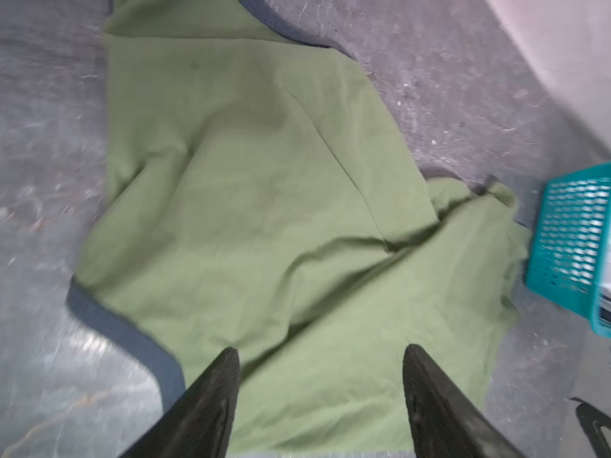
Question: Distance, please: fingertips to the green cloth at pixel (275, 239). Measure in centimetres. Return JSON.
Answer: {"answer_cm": 17.0}

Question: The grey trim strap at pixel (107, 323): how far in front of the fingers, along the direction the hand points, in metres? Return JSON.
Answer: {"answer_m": 0.084}

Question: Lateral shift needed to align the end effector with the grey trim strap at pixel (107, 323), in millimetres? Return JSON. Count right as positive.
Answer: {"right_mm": -165}

